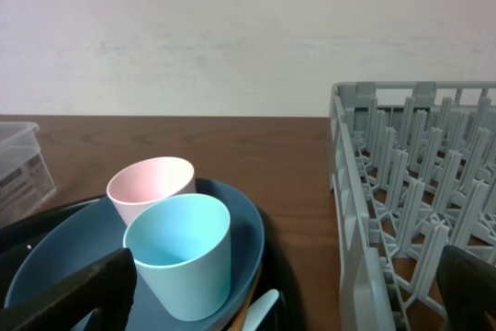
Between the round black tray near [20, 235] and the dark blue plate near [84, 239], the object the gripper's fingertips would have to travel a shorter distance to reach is the dark blue plate.
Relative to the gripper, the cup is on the left.
